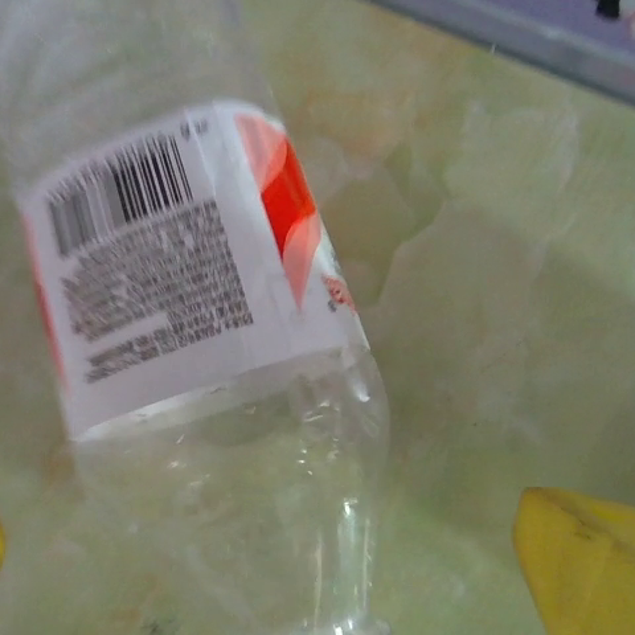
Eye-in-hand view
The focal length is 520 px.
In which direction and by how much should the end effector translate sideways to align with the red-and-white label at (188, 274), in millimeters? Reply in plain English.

That's 12 millimeters left.

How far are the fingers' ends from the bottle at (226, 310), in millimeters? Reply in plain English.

About 39 millimeters from the bottle at (226, 310).

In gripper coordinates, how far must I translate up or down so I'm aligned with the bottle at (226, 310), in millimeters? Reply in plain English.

It's 37 millimeters up.

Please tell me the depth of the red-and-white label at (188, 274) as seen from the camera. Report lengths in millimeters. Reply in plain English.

Approximately 87 millimeters.

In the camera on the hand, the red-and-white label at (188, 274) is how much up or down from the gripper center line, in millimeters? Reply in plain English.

42 millimeters up in the tool frame.

